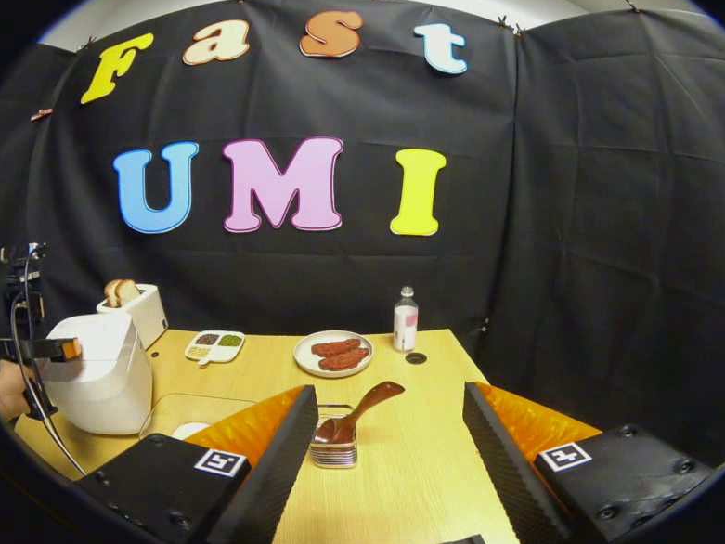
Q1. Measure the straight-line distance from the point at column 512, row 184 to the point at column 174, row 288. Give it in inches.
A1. 47.4

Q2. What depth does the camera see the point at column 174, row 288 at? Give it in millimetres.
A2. 845

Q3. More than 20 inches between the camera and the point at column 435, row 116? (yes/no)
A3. Yes

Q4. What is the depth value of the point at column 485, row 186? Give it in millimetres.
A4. 882

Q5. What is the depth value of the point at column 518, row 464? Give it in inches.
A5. 2.7

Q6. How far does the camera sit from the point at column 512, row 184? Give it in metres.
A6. 0.871

